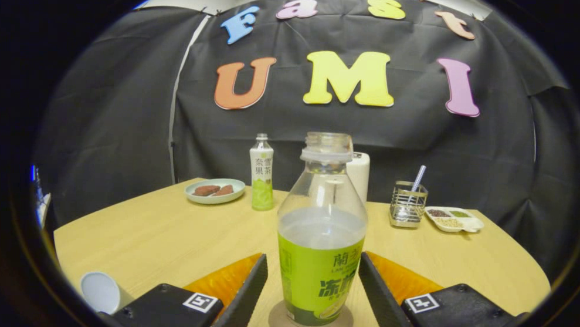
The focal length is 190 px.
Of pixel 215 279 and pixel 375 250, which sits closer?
pixel 215 279

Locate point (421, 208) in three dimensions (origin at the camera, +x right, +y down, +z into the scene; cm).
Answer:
(30.8, 11.5, 35.5)

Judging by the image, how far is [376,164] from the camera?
59.6cm

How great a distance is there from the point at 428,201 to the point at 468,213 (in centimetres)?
19.0

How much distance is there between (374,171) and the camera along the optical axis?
60.2 centimetres

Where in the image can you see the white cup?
[101, 291]

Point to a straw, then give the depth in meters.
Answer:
[419,178], 0.422 meters

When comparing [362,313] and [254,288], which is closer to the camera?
[254,288]

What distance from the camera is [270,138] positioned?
0.723 metres

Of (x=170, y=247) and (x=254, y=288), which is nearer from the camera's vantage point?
(x=254, y=288)

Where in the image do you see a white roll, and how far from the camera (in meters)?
[358,175], 0.379 meters

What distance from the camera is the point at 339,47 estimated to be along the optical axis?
601 mm

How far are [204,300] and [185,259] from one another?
25.0cm

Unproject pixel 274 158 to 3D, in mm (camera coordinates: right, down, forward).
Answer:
(-61, -21, 724)

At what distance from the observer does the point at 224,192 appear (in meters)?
0.578

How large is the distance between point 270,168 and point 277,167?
23.8 cm

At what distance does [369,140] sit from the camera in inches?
23.52

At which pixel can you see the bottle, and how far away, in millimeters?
[321,243], 104 millimeters

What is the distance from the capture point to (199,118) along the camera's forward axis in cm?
82.3

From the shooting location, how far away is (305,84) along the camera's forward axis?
2.177ft

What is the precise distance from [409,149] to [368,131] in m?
0.161
